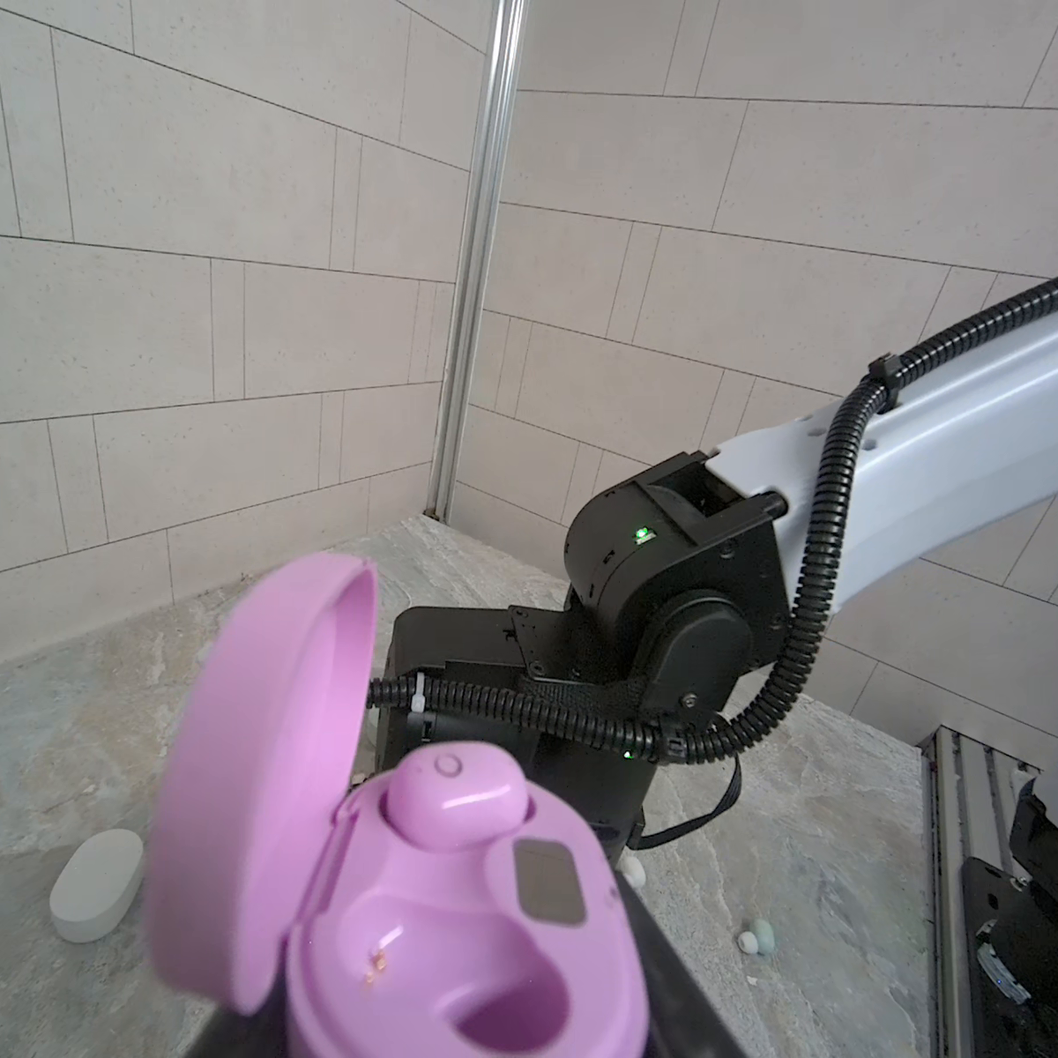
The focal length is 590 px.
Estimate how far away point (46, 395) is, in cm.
50.7
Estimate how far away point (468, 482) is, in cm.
98.4
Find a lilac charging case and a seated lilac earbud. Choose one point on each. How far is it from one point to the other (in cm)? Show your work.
Lilac charging case: at (429, 894), depth ≈ 7.1 cm
Seated lilac earbud: at (458, 799), depth ≈ 8.1 cm
Gap in the image plane ≈ 0.7 cm
Depth gap = 8.1 - 7.1 = 1.0 cm
Straight-line distance = sqrt(gap in the image plane^2 + depth gap^2) = sqrt(0.7^2 + 1.0^2) = 1.2 cm
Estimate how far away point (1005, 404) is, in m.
0.197
